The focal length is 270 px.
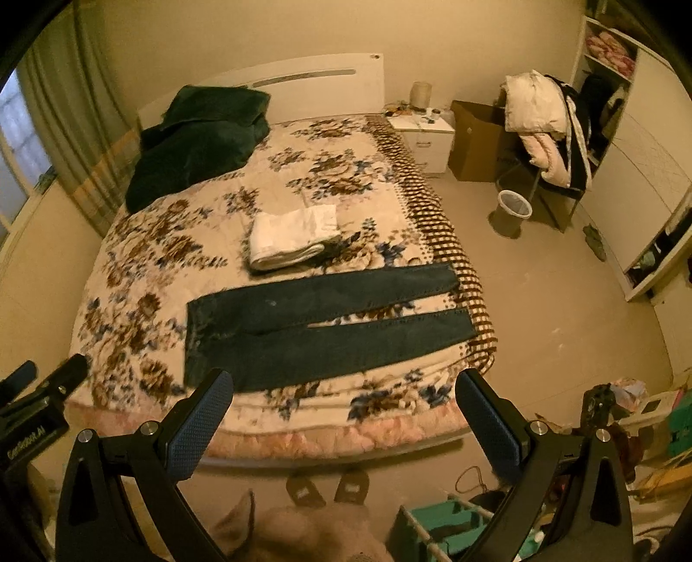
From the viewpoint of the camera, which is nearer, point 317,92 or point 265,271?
point 265,271

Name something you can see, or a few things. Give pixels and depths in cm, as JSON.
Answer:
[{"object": "folded white garment", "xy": [294, 236], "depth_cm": 78.2}, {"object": "nightstand", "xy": [426, 138], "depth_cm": 158.2}]

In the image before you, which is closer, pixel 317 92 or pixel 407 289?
pixel 407 289

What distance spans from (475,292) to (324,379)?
0.531 metres

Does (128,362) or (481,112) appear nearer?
(128,362)

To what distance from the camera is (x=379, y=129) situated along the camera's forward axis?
141.6cm

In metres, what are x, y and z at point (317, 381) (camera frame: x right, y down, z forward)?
(-0.073, 0.233, 0.670)

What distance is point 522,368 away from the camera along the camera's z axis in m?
1.134

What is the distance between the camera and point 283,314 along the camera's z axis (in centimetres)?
74.7

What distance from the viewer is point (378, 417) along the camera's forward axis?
0.632 metres

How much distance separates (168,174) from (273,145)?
0.633 meters

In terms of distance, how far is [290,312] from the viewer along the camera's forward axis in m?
0.750

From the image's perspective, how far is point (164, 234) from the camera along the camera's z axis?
98.1 cm

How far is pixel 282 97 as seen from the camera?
142.1 centimetres

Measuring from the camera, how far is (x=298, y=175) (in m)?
1.146

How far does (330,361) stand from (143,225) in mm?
1168

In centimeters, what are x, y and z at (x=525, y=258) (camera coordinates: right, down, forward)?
(124.7, -24.2, 151.5)

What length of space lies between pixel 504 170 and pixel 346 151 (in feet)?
4.843
